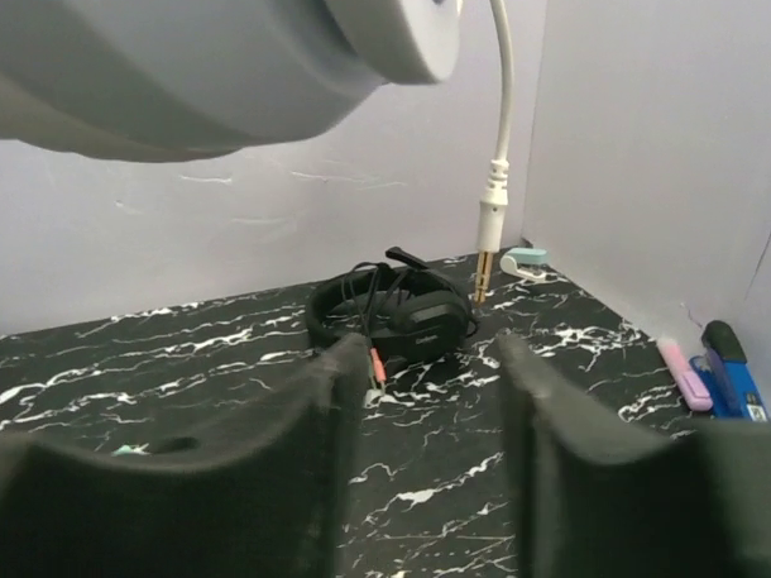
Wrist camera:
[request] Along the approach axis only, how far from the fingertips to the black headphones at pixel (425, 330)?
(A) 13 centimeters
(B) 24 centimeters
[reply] (B) 24 centimeters
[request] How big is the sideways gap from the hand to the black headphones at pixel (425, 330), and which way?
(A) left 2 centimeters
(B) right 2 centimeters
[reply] (A) left 2 centimeters
